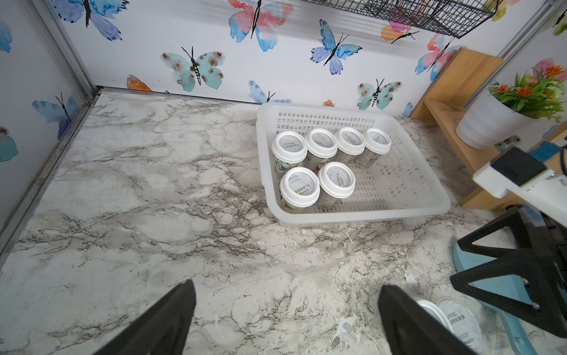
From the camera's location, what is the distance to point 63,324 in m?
0.249

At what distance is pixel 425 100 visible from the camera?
68.2 cm

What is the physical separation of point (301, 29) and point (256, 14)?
11.4 cm

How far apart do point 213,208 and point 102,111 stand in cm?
35.1

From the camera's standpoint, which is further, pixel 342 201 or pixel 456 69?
pixel 456 69

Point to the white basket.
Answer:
[361, 215]

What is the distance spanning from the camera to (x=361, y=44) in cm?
53.6

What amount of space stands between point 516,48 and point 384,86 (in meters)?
0.375

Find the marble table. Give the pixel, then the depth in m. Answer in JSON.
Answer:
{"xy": [138, 191], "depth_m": 0.363}

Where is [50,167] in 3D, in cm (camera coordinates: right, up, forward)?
(-42.9, 2.3, 36.0)

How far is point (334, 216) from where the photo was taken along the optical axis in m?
0.285

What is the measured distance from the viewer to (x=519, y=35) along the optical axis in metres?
0.571

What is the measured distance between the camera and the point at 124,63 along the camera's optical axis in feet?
1.579

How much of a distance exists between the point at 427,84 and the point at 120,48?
87.0cm

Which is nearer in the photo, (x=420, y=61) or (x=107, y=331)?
(x=107, y=331)

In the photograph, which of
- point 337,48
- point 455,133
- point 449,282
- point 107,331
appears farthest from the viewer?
point 455,133

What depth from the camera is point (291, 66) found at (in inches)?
21.73

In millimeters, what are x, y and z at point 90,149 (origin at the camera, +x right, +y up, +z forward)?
(-386, 59, 391)

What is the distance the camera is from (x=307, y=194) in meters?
0.333
